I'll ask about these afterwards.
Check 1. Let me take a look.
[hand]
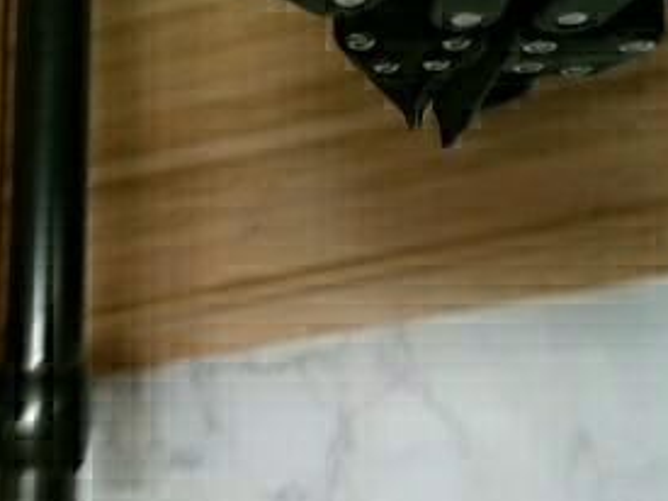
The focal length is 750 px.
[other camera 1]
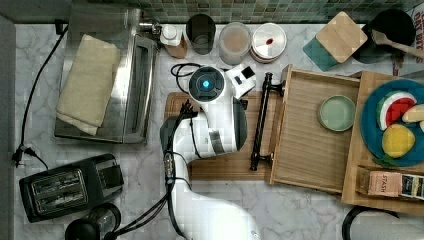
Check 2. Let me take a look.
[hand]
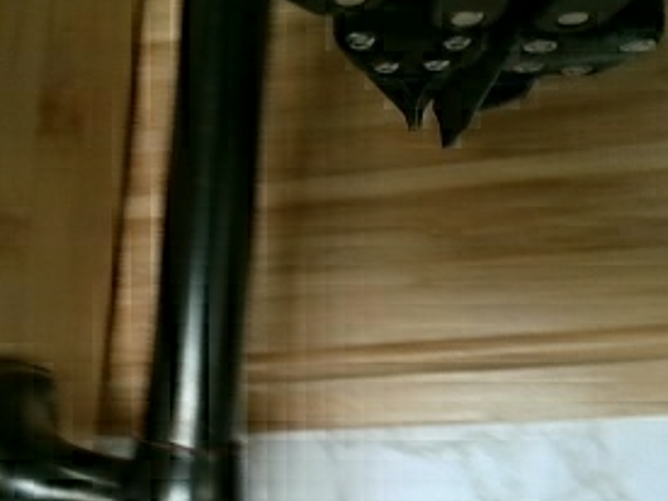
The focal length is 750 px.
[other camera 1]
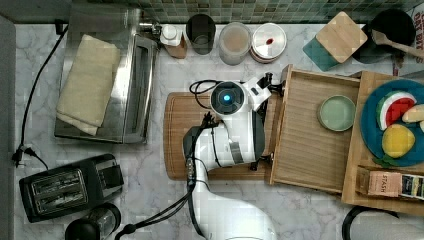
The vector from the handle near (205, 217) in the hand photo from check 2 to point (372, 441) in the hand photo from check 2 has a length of 11.3 centimeters.
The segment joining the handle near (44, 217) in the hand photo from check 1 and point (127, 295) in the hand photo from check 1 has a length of 7.9 centimeters.
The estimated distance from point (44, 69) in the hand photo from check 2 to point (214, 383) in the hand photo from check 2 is 9.6 centimeters.
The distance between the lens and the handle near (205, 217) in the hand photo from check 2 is 16.7 centimeters.
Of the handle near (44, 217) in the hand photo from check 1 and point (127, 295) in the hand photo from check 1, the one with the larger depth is point (127, 295) in the hand photo from check 1.
